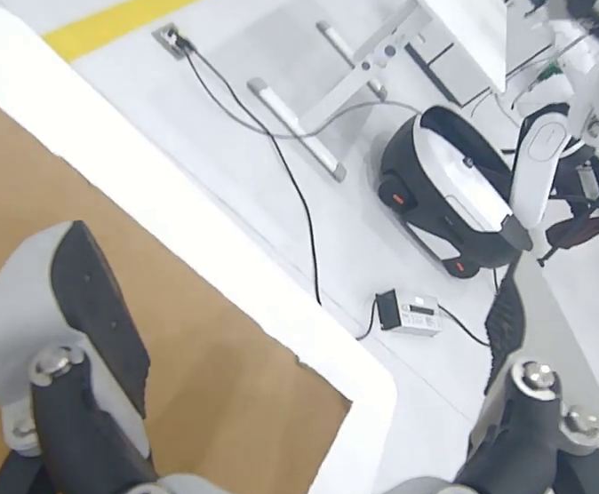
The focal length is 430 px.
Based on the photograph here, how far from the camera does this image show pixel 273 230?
51.66 inches

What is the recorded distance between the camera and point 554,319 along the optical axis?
0.099 m

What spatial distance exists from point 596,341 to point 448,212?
77.60 inches

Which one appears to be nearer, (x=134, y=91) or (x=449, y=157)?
(x=134, y=91)

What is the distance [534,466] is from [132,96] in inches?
50.89

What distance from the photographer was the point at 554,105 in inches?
56.00

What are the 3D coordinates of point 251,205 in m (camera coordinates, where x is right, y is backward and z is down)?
(-0.143, -1.299, -0.128)

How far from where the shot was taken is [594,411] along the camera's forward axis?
8.2 cm

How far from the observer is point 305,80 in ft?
5.682

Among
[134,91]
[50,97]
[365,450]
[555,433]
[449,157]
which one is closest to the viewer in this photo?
[555,433]

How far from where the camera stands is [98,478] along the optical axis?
66 mm

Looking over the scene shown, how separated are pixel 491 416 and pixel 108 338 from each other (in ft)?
0.273

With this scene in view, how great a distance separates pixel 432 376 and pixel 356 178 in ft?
2.618

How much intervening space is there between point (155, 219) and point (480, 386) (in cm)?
163.3

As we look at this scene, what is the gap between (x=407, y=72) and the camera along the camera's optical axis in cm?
245.3

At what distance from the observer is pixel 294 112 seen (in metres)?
1.604

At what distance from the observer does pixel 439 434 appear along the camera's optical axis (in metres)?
1.432

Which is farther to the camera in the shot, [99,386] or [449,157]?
[449,157]

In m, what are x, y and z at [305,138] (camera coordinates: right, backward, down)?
(0.023, -1.550, -0.402)

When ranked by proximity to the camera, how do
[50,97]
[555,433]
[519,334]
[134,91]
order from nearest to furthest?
[555,433] < [519,334] < [50,97] < [134,91]

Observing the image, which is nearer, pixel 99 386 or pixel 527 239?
pixel 99 386

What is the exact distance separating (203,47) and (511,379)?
5.161ft

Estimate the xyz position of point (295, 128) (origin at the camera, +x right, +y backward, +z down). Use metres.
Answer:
(-0.013, -1.531, -0.433)
